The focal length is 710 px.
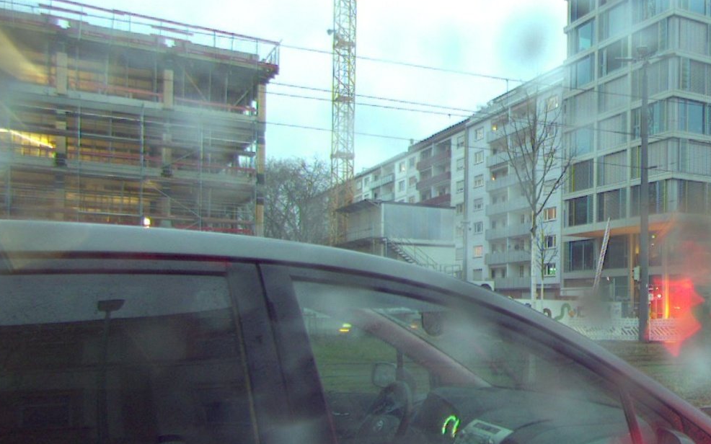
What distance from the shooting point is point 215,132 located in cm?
4968

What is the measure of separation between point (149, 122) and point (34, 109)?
286 inches

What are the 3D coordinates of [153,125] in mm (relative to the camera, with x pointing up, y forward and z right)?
(5643, 48531, -12310)

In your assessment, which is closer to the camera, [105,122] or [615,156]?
[105,122]

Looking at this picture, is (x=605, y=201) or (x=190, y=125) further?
(x=605, y=201)

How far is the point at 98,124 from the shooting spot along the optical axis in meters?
48.9

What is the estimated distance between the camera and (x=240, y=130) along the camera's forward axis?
48626 mm

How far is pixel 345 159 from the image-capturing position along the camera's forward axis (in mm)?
68038

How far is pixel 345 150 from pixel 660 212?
2924 cm

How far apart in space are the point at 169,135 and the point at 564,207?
34909mm

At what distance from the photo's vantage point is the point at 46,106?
45.0m

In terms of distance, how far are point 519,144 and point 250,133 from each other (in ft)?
116

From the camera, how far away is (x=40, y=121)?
159ft

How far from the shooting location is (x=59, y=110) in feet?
142

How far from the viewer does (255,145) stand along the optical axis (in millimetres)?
46656

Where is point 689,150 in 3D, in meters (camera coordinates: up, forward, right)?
(5.64, 53.65, 26.44)

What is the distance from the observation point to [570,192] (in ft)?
210

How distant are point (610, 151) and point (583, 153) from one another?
10.4ft

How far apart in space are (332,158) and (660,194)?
3023 centimetres

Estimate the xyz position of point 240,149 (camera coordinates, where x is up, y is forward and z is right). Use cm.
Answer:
(406, 4502, -662)

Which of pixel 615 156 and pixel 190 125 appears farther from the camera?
pixel 615 156
